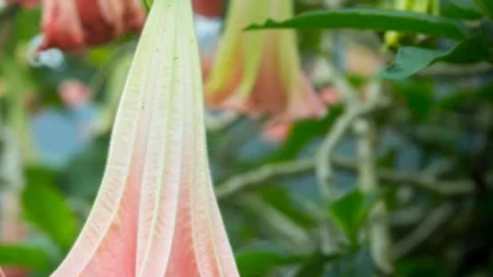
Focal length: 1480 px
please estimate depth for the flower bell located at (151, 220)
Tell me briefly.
About 67.7 centimeters from the camera.

